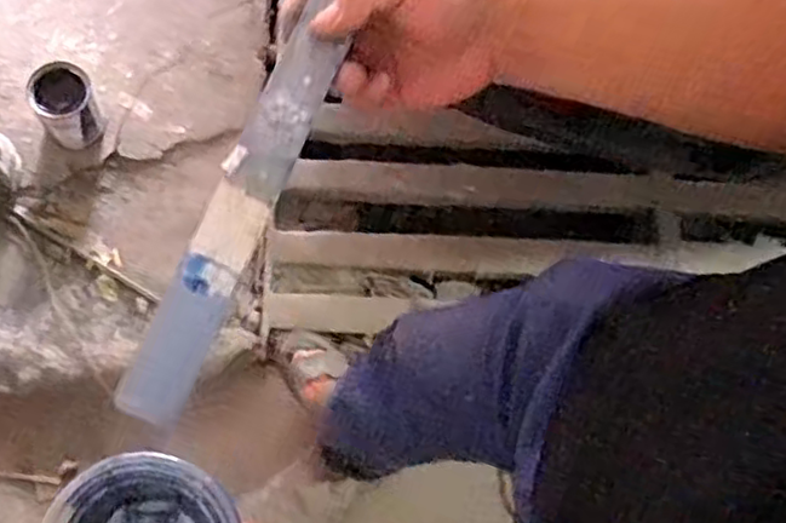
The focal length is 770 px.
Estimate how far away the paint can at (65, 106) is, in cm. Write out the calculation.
Edge pixels: (49, 62), (77, 151)
Real size ≈ 16.9 cm
Apparent size = √((77 − 49)² + (151 − 62)²) = 93 px
Depth = focal length × real size / apparent size = 770 × 16.9 / 93 = 139.9 cm
